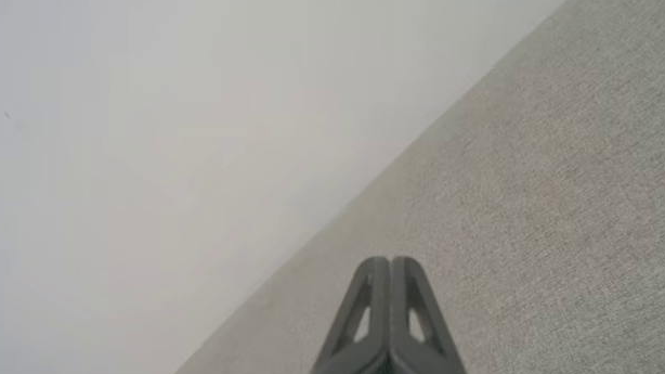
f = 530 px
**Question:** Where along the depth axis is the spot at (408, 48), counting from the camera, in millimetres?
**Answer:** 594 millimetres

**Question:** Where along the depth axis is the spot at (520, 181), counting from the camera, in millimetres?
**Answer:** 289 millimetres

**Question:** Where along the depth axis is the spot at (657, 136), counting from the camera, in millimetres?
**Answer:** 224 millimetres

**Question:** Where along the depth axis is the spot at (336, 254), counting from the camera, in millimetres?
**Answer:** 445 millimetres

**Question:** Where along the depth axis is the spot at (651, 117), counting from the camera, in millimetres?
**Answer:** 235 millimetres

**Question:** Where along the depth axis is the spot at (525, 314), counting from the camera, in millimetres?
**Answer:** 225 millimetres

